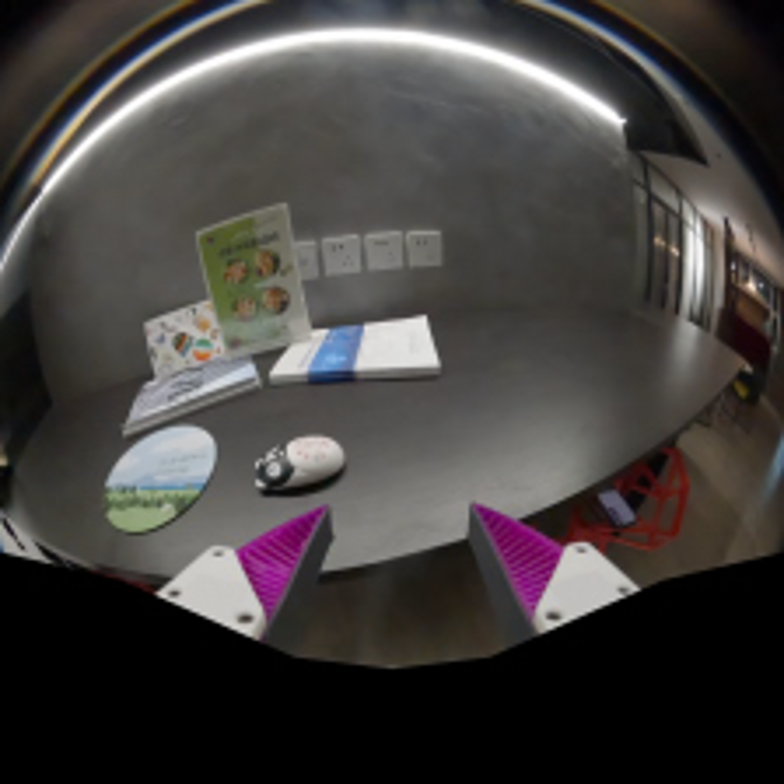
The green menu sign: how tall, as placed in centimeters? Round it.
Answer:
31 centimeters
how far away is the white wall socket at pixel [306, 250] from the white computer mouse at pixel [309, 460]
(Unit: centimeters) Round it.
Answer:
53 centimeters
